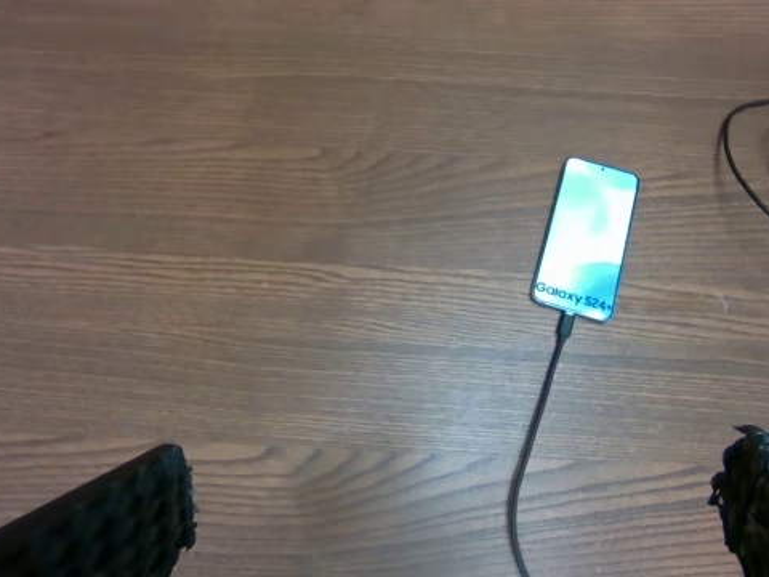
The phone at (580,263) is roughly 7.5cm across.
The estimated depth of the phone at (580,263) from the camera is 48.2cm.
